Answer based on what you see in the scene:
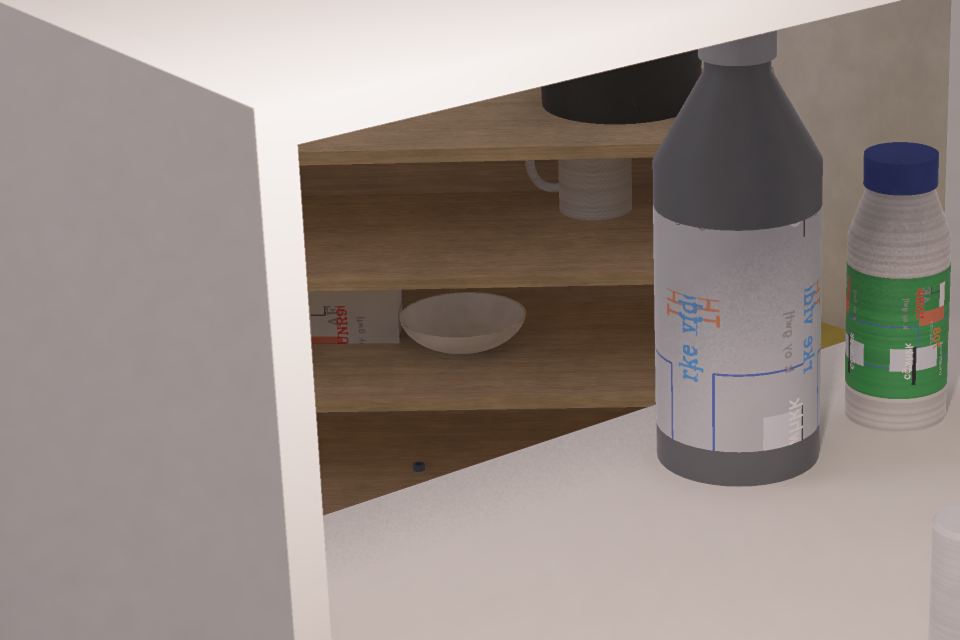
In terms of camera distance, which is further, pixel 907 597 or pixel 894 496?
pixel 894 496

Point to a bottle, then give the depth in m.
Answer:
(898, 293), 0.993 m

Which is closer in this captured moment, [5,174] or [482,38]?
[482,38]

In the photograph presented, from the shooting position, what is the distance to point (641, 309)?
107.68 inches

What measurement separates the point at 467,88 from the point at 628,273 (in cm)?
187.4

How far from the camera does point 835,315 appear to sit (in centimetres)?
376.8

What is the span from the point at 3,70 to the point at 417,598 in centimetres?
29.8

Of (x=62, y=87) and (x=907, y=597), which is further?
(x=907, y=597)

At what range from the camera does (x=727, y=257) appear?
3.079 feet

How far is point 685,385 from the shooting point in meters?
0.967

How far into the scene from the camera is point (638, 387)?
2.531m

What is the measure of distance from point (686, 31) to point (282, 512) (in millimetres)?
161

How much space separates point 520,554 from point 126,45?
36.0 centimetres

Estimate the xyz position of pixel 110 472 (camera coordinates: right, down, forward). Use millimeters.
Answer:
(-103, 42, 683)

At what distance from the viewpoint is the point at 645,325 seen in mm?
2690

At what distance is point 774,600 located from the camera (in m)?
0.884

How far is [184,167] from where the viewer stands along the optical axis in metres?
0.600

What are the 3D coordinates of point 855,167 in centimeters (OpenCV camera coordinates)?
(55.7, -22.6, 365.5)
